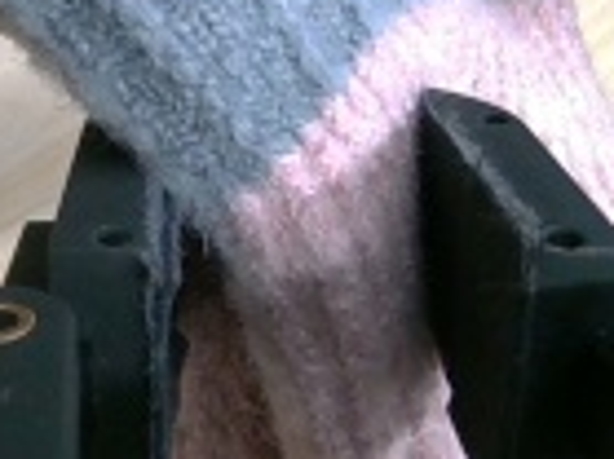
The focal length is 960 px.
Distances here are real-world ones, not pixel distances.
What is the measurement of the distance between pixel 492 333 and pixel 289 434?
0.078ft

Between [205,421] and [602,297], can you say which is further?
[205,421]

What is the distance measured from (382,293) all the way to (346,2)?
0.030 m

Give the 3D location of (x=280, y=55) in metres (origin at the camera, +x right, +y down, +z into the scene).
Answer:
(-0.003, -0.016, 0.088)

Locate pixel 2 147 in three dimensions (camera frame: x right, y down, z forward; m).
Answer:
(-0.083, -0.022, 0.253)

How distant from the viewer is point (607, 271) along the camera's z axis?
74 mm

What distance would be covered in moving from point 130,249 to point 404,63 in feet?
0.136

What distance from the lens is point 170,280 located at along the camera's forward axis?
0.084 m

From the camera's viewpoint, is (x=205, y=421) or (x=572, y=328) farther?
(x=205, y=421)

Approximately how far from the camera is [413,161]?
0.097 metres

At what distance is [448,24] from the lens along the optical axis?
125 millimetres

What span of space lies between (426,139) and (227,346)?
1.11 inches

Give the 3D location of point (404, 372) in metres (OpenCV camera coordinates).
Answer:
(0.009, 0.014, 0.097)

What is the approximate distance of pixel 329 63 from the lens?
91 millimetres

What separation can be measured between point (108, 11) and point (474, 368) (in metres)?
0.044

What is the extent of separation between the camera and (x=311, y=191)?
8.9 centimetres

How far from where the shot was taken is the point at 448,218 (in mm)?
91

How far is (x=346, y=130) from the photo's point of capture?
0.300ft

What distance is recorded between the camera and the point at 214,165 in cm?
8.6

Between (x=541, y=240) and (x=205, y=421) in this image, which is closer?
(x=541, y=240)
